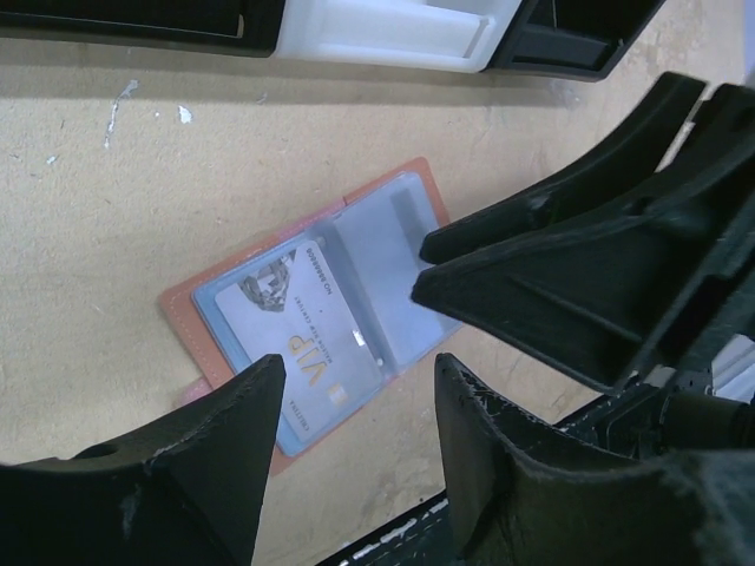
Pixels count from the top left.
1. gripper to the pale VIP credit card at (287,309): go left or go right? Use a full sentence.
With the gripper as reference, the pale VIP credit card at (287,309) sits to the left.
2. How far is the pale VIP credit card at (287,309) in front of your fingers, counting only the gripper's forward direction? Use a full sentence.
In the gripper's forward direction, the gap from the tips to the pale VIP credit card at (287,309) measures 6.1 centimetres.
